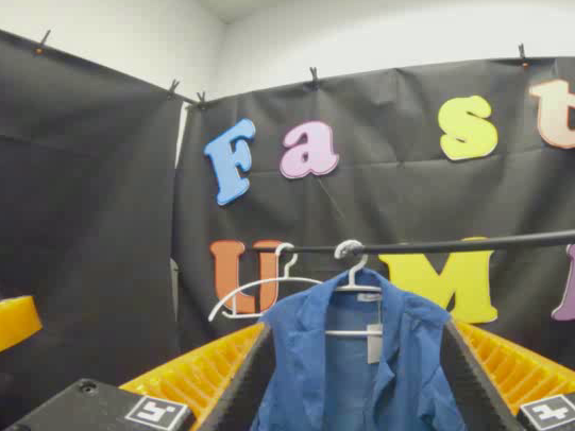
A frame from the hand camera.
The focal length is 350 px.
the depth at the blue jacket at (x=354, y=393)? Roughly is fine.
22 in.
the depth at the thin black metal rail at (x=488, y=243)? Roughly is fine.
14 in.
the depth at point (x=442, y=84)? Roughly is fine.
40 in.
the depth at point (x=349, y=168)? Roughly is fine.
44 in.
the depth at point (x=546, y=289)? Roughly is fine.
30 in.
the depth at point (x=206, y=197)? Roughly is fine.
54 in.
